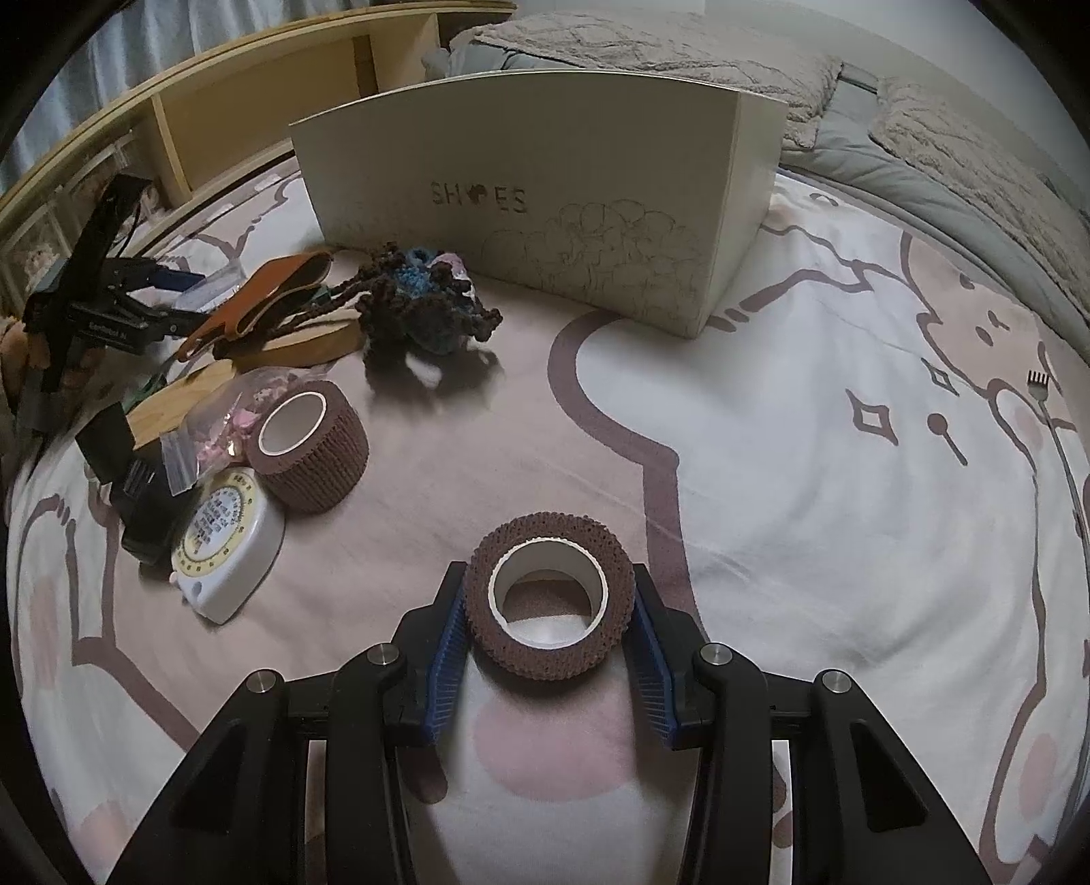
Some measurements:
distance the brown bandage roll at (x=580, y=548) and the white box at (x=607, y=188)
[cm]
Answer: 14.3 cm
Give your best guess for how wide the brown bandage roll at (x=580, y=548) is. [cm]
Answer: 4.1 cm
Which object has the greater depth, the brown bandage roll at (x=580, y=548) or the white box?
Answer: the white box
